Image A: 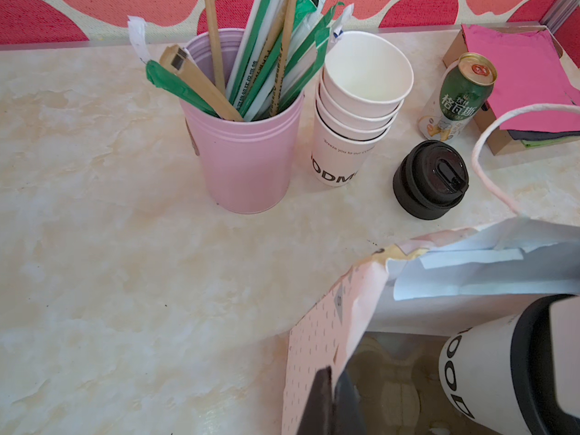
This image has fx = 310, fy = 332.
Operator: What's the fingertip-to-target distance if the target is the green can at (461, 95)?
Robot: The green can at (461, 95) is 40.0 cm away.
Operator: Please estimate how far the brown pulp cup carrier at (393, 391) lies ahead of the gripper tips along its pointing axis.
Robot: 12.9 cm in the pointing direction.
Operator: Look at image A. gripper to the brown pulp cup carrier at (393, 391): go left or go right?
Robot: Right, no doubt.
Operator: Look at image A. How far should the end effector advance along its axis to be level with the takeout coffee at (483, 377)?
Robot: Roughly 6.7 cm ahead of the tips.
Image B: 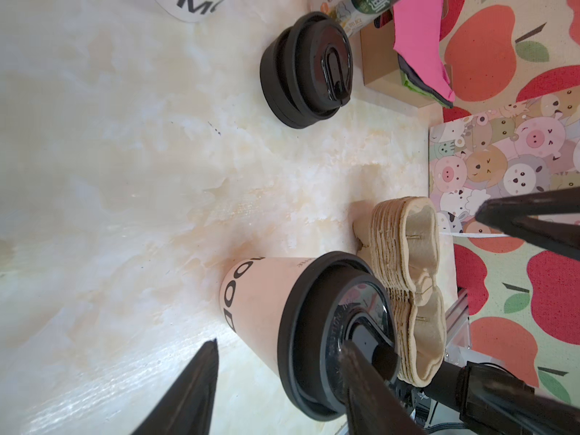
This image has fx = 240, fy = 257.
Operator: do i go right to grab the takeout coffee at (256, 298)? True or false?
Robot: False
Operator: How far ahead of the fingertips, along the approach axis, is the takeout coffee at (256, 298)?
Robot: Approximately 6.1 cm.
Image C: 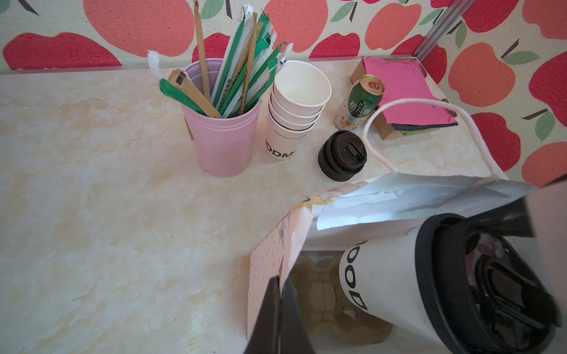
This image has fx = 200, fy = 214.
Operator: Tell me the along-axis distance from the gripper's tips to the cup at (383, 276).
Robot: 4.3 cm.
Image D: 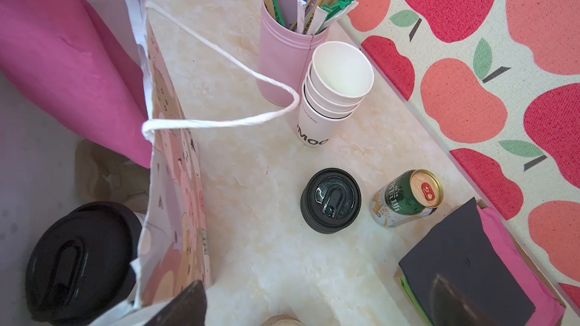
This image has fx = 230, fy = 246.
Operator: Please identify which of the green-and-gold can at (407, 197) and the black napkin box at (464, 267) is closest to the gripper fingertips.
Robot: The green-and-gold can is the closer one.
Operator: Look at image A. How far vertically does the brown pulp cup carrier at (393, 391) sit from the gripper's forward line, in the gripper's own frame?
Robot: Target offset 19.5 cm down.
